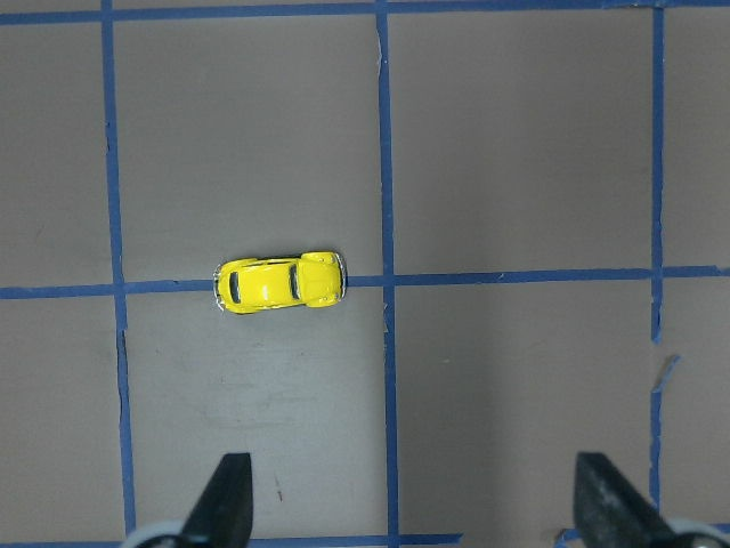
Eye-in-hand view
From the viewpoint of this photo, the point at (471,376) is 0.481 metres away.
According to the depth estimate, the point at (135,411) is 0.483 metres from the camera.
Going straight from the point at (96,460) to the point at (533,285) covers 0.431 metres.
